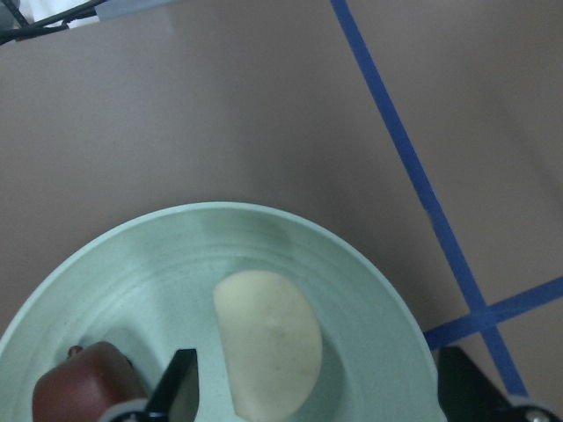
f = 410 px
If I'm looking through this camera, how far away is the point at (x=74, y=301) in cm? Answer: 19.1
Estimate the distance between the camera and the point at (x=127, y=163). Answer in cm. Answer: 22.5
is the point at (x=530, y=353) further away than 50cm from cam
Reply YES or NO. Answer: NO
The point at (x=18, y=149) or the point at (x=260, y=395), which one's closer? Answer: point at (x=260, y=395)
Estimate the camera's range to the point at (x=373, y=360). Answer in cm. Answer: 19.7
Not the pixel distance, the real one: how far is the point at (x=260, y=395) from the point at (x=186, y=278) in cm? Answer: 7.1
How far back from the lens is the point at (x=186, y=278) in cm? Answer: 20.6
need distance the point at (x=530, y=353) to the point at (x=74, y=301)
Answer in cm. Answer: 23.0
